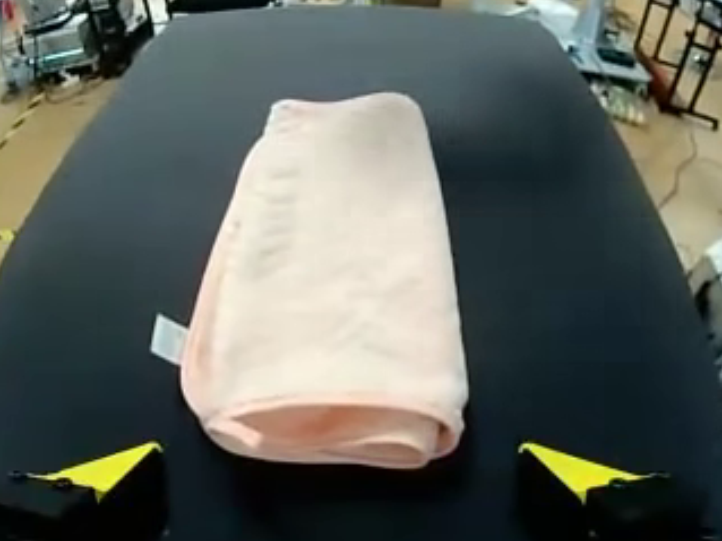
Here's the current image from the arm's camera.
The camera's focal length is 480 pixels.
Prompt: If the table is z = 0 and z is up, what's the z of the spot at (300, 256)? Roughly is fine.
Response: 0.04 m

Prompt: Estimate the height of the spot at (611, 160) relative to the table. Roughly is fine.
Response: 0.00 m

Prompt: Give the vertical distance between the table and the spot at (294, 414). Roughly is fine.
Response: 0.06 m

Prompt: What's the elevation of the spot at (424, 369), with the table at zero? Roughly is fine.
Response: 0.05 m

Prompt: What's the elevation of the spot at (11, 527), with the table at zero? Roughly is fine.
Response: 0.23 m

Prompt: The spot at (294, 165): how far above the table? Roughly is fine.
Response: 0.04 m

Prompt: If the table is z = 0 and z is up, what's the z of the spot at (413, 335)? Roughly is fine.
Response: 0.05 m

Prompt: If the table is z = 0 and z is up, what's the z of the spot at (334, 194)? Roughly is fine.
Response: 0.04 m

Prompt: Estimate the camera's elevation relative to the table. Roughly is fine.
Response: 0.31 m

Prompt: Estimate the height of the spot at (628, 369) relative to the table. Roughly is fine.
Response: 0.00 m

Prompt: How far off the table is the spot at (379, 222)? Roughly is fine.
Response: 0.04 m

